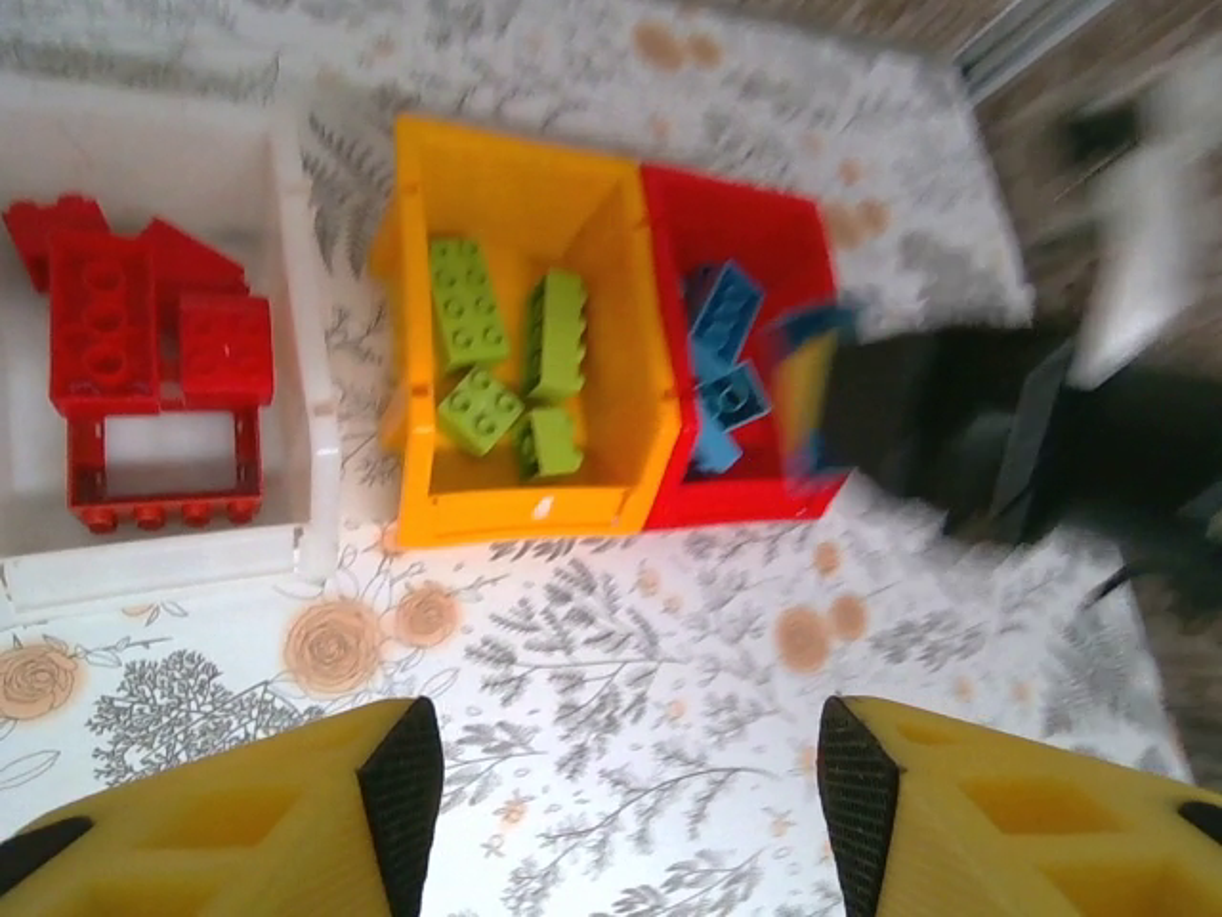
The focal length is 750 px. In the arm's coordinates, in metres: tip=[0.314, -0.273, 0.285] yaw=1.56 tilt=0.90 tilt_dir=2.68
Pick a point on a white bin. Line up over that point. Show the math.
White bin: at (316, 535)
Spot straight below the gripper: (327, 723)
Offset right in the picture ~ -0.018 m
Offset up in the picture ~ 0.069 m
Picture right, in the arm's axes = (cos(yaw), sin(yaw)) = (cos(1.56), sin(1.56)) = (0.011, 1.000)
Picture up, in the arm's axes = (-sin(yaw), cos(yaw)) = (-1.000, 0.011)
Move = offset right * picture right + offset up * picture up = -0.018 * (0.011, 1.000) + 0.069 * (-1.000, 0.011) = (-0.069, -0.017) m
New position = tip + move = (0.314, -0.273) + (-0.069, -0.017) = (0.245, -0.290) m
Distance to move = sqrt((-0.069)**2 + (-0.017)**2) = 0.071 m
Already lined up (within 0.02 m)? 0.071 >= 0.02, so no
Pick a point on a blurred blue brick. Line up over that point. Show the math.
Blurred blue brick: at (818, 325)
Spot straight below the gripper: (327, 723)
Offset right in the picture ~ 0.108 m
Offset up in the picture ~ 0.118 m
Picture right, in the arm's axes = (cos(yaw), sin(yaw)) = (cos(1.56), sin(1.56)) = (0.011, 1.000)
Picture up, in the arm's axes = (-sin(yaw), cos(yaw)) = (-1.000, 0.011)
Move = offset right * picture right + offset up * picture up = 0.108 * (0.011, 1.000) + 0.118 * (-1.000, 0.011) = (-0.117, 0.109) m
New position = tip + move = (0.314, -0.273) + (-0.117, 0.109) = (0.197, -0.164) m
Distance to move = sqrt((-0.117)**2 + 0.109**2) = 0.160 m
Already lined up (within 0.02 m)? 0.160 >= 0.02, so no
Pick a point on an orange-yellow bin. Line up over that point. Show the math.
Orange-yellow bin: at (526, 512)
Spot straight below the gripper: (327, 723)
Offset right in the picture ~ 0.070 m
Offset up in the picture ~ 0.090 m
Picture right, in the arm's axes = (cos(yaw), sin(yaw)) = (cos(1.56), sin(1.56)) = (0.011, 1.000)
Picture up, in the arm's axes = (-sin(yaw), cos(yaw)) = (-1.000, 0.011)
Move = offset right * picture right + offset up * picture up = 0.070 * (0.011, 1.000) + 0.090 * (-1.000, 0.011) = (-0.089, 0.071) m
New position = tip + move = (0.314, -0.273) + (-0.089, 0.071) = (0.225, -0.202) m
Distance to move = sqrt((-0.089)**2 + 0.071**2) = 0.114 m
Already lined up (within 0.02 m)? 0.114 >= 0.02, so no
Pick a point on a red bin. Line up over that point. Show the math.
Red bin: at (736, 190)
Spot straight below the gripper: (327, 723)
Offset right in the picture ~ 0.164 m
Offset up in the picture ~ 0.266 m
Picture right, in the arm's axes = (cos(yaw), sin(yaw)) = (cos(1.56), sin(1.56)) = (0.011, 1.000)
Picture up, in the arm's axes = (-sin(yaw), cos(yaw)) = (-1.000, 0.011)
Move = offset right * picture right + offset up * picture up = 0.164 * (0.011, 1.000) + 0.266 * (-1.000, 0.011) = (-0.264, 0.167) m
New position = tip + move = (0.314, -0.273) + (-0.264, 0.167) = (0.050, -0.106) m
Distance to move = sqrt((-0.264)**2 + 0.167**2) = 0.312 m
Already lined up (within 0.02 m)? 0.312 >= 0.02, so no
